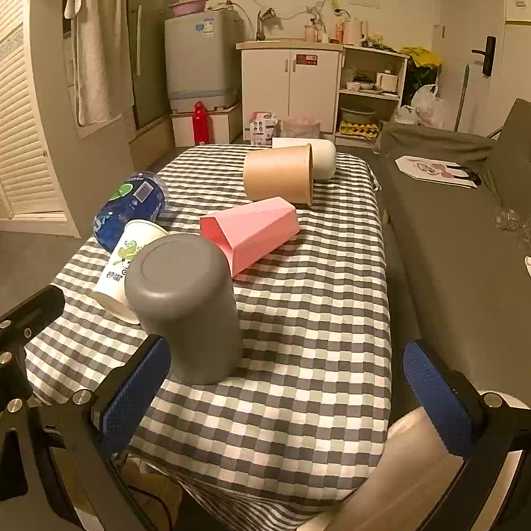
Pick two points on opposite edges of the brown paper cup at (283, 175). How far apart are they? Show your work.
True span: about 9.1 cm
Edge pixels: (243, 175), (313, 175)
Span in the image = 313 - 243 = 70 px
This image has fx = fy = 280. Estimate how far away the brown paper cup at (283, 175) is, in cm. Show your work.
Depth = focal length * true span / span in the image = 280 * 9.1 / 70 = 36.4 cm
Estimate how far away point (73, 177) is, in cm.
100.9
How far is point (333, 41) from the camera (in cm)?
160.4
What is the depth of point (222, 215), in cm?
25.5
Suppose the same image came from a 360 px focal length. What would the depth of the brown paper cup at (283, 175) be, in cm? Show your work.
Depth = focal length * true span / span in the image = 360 * 9.1 / 70 = 46.8 cm
